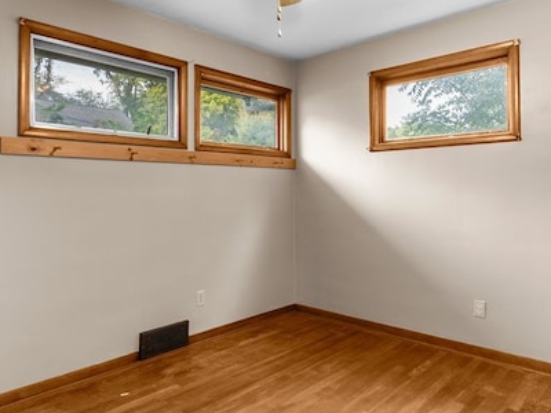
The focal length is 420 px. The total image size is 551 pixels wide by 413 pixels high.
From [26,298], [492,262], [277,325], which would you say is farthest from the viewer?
[277,325]

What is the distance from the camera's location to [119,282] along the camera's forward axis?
9.62 ft

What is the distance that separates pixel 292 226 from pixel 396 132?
136 cm

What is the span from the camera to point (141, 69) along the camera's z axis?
3.10m

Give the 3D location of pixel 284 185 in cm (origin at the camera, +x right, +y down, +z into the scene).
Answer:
(9, -21, 415)

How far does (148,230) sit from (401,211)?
6.52 ft

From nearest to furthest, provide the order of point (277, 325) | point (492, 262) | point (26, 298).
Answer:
point (26, 298)
point (492, 262)
point (277, 325)

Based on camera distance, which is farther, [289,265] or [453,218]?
[289,265]

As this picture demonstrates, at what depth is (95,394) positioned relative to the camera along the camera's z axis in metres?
2.57

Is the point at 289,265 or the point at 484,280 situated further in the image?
the point at 289,265

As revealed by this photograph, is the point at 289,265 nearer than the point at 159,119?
No

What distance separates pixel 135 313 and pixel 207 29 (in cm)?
224

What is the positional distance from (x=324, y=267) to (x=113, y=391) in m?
2.10

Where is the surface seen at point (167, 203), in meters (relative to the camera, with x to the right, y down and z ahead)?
(-0.81, -0.03, 3.20)

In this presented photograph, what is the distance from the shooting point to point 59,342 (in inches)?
105

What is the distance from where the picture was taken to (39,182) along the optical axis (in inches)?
101

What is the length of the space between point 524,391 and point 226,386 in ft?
5.84

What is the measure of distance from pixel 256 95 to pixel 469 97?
1853mm

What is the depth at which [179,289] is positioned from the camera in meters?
3.29

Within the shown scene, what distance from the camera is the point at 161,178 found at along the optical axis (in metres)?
3.16

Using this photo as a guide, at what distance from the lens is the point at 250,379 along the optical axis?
277cm

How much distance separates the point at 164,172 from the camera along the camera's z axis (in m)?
3.17

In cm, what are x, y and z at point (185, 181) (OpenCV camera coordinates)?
(-70, -20, 331)
